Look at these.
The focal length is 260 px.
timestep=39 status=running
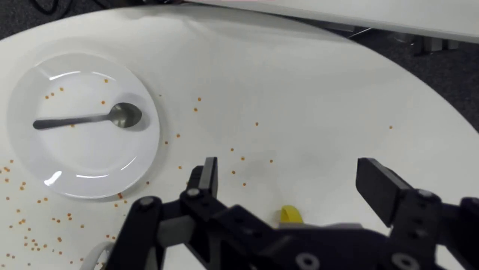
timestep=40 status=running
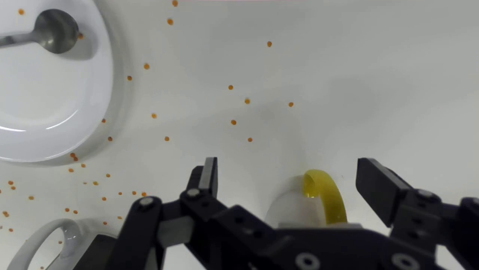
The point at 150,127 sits 24.7 cm from the camera.
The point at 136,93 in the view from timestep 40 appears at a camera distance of 23.6 cm.
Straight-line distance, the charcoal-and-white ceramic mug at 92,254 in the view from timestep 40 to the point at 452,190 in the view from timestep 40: 37.6 cm.
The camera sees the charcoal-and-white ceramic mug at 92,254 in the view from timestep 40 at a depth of 25.3 cm.
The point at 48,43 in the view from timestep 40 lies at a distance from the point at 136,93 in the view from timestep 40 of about 7.4 cm.
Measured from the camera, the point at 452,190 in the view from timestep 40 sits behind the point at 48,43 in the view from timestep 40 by 6.9 cm.
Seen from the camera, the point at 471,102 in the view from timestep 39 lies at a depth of 115.0 cm.
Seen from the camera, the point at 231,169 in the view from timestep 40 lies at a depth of 26.2 cm.
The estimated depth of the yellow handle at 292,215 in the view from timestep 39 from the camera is 35.5 cm.
